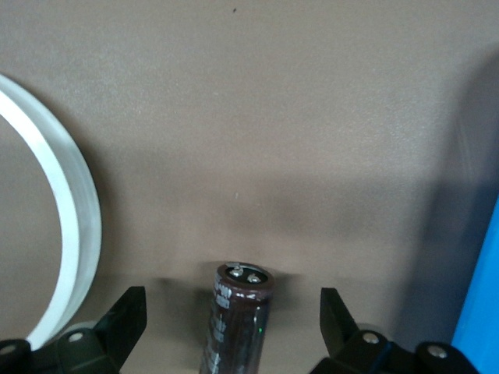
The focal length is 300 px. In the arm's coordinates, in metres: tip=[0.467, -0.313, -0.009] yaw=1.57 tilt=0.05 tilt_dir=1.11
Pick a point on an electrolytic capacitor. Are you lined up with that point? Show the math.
Electrolytic capacitor: pixel (235, 328)
Spot straight below the gripper: (232, 304)
Error right in the image ≈ 0.002 m
Error up in the image ≈ 0.005 m, ignoring height (the point only appears below the landing spot because of the viewpoint)
Image right, in the arm's axes = (cos(yaw), sin(yaw)) = (cos(1.57), sin(1.57)) = (0.001, 1.000)
Image up, in the arm's axes = (-sin(yaw), cos(yaw)) = (-1.000, 0.001)
Move = error right × image right + error up × image up = 0.002 × (0.001, 1.000) + 0.005 × (-1.000, 0.001) = (-0.005, 0.002) m
Goal = tip + move = (0.467, -0.313) + (-0.005, 0.002) = (0.462, -0.311) m
Distance to move = √((-0.005)² + 0.002²) = 0.005 m
Lined up (within 0.02 m)? 0.005 < 0.02, so yes
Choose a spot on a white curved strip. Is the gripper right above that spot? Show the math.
White curved strip: pixel (74, 211)
Spot straight below the gripper: (232, 304)
Error right in the image ≈ -0.065 m
Error up in the image ≈ 0.058 m
Image right, in the arm's axes = (cos(yaw), sin(yaw)) = (cos(1.57), sin(1.57)) = (0.001, 1.000)
Image up, in the arm's axes = (-sin(yaw), cos(yaw)) = (-1.000, 0.001)
Move = error right × image right + error up × image up = -0.065 × (0.001, 1.000) + 0.058 × (-1.000, 0.001) = (-0.058, -0.065) m
Goal = tip + move = (0.467, -0.313) + (-0.058, -0.065) = (0.409, -0.378) m
Distance to move = √((-0.058)² + (-0.065)²) = 0.087 m
Lined up (within 0.02 m)? 0.087 ≥ 0.02, so no
